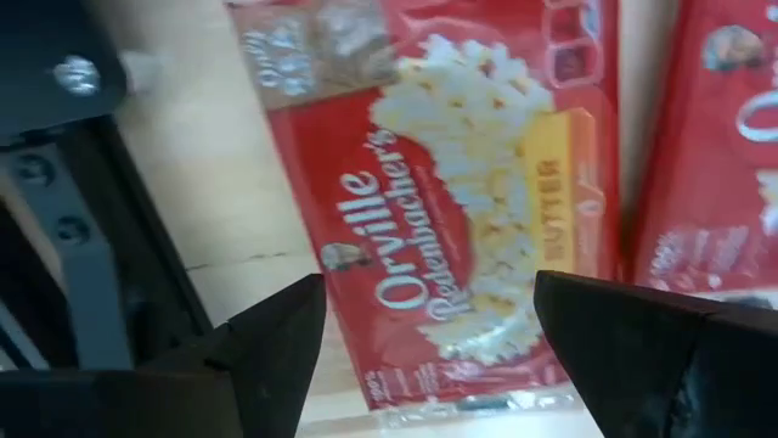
Q: which direction does the brown label need to go to line up with the gripper, right or left as seen in the picture?
A) left
B) right
A: B
Q: To reach the packet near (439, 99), does the brown label need to go left or right, judging by the image?
A) left
B) right
A: B
Q: Would 3 cm of travel straight ahead put the fingertips further forward than the packet?
A) No
B) Yes
A: B
Q: To avoid the brown label, does the gripper need to move down or up in the image?
A) up
B) down
A: B
